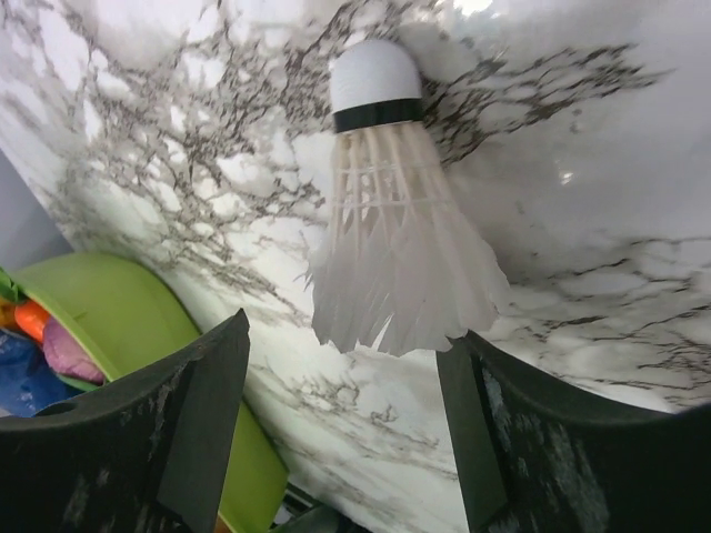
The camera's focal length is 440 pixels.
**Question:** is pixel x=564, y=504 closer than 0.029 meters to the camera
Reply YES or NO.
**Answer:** NO

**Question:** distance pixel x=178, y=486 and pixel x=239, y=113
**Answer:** approx. 0.151 meters

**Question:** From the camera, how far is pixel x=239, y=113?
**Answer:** approx. 0.189 meters

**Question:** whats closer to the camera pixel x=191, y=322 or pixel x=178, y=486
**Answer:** pixel x=178, y=486

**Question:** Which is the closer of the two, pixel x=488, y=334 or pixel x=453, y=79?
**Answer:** pixel x=453, y=79

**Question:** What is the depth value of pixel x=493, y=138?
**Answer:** approx. 0.128 meters

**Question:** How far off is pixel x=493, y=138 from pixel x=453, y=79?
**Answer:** approx. 0.021 meters

